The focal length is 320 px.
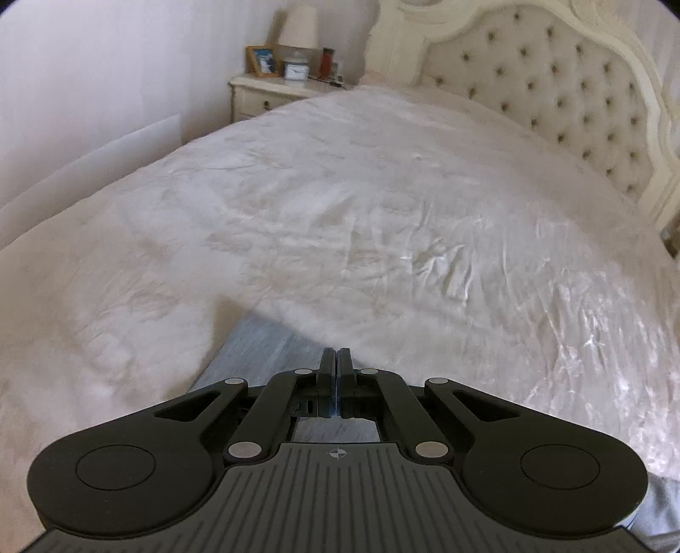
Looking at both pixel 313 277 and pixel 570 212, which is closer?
pixel 313 277

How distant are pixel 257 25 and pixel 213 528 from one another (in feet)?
5.828

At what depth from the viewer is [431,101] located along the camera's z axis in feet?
3.472

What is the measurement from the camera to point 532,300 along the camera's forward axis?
1.348 feet

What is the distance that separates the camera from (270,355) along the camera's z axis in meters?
0.264

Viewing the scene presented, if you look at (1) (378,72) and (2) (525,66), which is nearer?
(2) (525,66)

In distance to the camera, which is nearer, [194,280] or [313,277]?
[194,280]

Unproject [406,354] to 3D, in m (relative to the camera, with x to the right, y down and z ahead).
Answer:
(0.071, 0.072, 0.308)

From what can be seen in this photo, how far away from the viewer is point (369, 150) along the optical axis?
631 mm

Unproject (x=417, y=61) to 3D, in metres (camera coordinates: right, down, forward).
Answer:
(0.373, -1.030, 1.157)

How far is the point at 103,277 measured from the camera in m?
0.275

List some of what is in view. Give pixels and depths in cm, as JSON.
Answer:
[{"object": "lamp", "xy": [299, 25], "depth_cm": 113.5}, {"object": "tufted cream headboard", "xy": [553, 93], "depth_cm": 94.2}, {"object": "white nightstand", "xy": [272, 91], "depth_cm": 120.2}, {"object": "pants", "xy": [263, 345], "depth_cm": 26.9}]

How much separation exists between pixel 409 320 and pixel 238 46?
152.6 cm

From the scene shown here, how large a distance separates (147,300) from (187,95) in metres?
1.223

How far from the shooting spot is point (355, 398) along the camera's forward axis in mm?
98

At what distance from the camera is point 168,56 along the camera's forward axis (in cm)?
86.0

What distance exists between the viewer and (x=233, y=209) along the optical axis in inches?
15.89

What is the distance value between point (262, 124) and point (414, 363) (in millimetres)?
581
